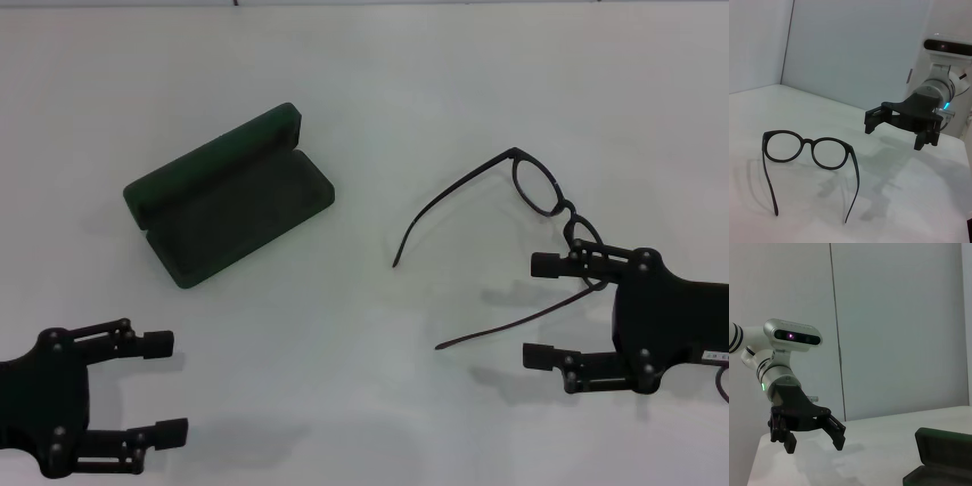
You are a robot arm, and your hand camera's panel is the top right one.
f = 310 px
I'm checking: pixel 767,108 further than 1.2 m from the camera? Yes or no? No.
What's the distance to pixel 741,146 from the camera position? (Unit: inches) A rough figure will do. 20 in.
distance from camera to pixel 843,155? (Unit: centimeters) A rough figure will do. 58 cm.
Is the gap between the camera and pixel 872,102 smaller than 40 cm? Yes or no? No.
